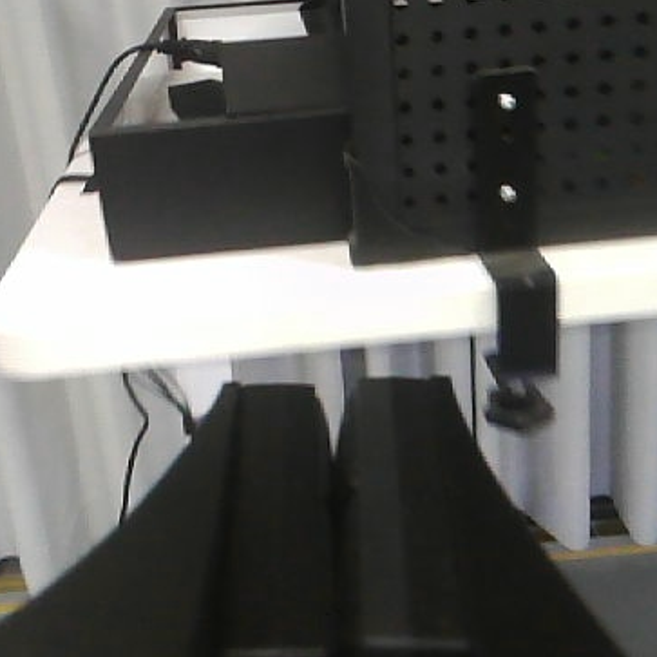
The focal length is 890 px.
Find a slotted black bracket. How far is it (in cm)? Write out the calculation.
Pixel: (505, 95)
Opposite edges: (506, 70), (525, 429)
Apparent span = √((525 - 506)² + (429 - 70)²) = 360 px
Actual span ≈ 17.9 cm
Distance from the camera = focal length × actual span / apparent span = 890 × 17.9 / 360 = 44.3 cm
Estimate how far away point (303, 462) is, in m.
0.097
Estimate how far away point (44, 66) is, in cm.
111.2
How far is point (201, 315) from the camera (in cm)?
43.5
